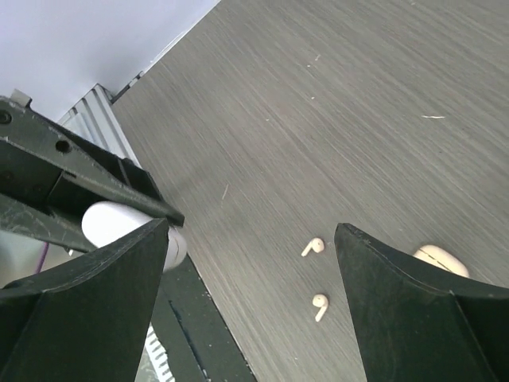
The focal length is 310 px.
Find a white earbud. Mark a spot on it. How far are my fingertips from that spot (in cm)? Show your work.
Where the fingertips would meet: pixel (249, 228), depth ≈ 14.9 cm
White earbud: pixel (320, 302), depth ≈ 36.4 cm
Ahead = object depth - fingertip depth = 36.4 - 14.9 = 21.5 cm
Right of the fingertips ≈ 7.9 cm
Down from the fingertips ≈ 11.3 cm
Straight-line distance = √(ahead² + right² + down²) = √(21.5² + 7.9² + 11.3²) = 25.5 cm
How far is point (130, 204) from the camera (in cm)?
17.7
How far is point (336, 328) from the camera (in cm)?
36.1
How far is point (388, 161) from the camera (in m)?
0.386
